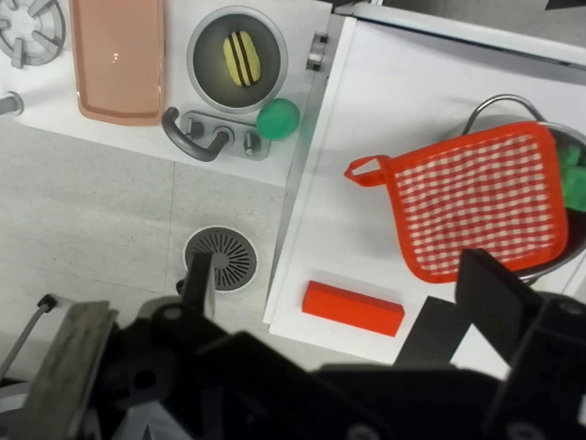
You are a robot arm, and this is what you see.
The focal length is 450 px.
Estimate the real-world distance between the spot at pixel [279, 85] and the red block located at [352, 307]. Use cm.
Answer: Approximately 43 cm.
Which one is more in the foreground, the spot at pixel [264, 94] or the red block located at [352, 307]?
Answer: The red block located at [352, 307].
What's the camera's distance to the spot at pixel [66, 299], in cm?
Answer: Approximately 155 cm.
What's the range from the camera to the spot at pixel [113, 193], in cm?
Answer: Approximately 135 cm.
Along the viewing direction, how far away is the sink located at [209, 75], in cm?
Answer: Approximately 73 cm.
